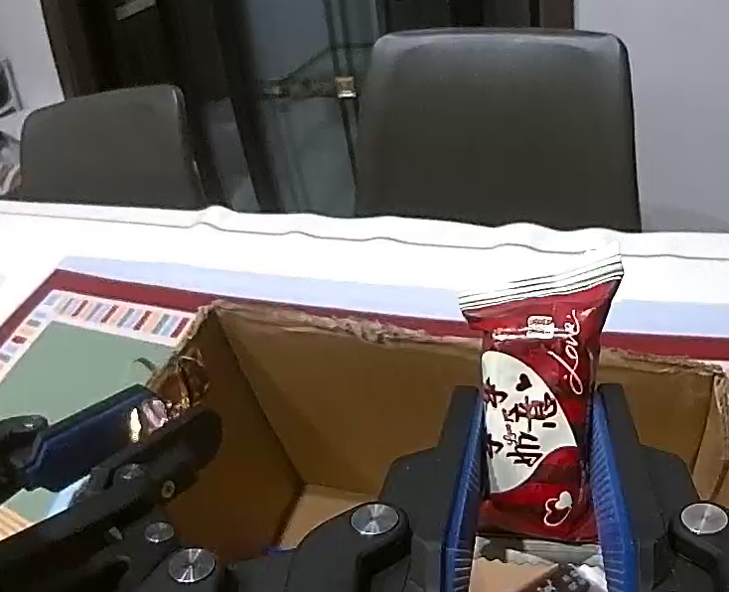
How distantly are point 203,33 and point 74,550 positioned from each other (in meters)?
1.742

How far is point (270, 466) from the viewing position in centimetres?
34.2

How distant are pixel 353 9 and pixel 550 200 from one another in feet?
2.858

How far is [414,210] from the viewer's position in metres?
0.850

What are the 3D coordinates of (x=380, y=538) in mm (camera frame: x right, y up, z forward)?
(1, -33, 79)

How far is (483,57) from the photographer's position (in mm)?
753

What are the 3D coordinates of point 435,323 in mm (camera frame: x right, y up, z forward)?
(56, -21, 481)

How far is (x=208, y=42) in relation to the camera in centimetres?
163.0

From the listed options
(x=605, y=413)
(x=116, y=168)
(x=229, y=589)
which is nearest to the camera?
(x=229, y=589)

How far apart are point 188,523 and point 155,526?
0.158 meters

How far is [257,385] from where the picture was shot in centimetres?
31.8

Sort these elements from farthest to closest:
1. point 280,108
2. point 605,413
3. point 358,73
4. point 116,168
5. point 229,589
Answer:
point 280,108 > point 358,73 > point 116,168 > point 605,413 > point 229,589

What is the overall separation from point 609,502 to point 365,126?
0.809 meters

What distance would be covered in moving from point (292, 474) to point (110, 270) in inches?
15.55

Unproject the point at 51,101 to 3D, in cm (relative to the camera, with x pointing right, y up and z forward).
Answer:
(-110.5, 59.9, 181.9)

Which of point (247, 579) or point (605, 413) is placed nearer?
point (247, 579)

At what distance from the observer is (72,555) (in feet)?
0.384

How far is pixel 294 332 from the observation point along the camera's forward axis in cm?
27.5

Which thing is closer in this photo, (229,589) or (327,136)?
(229,589)

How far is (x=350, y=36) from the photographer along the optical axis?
4.646ft

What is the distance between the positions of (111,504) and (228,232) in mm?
546

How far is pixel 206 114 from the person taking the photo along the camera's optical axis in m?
1.787

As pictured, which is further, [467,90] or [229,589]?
[467,90]
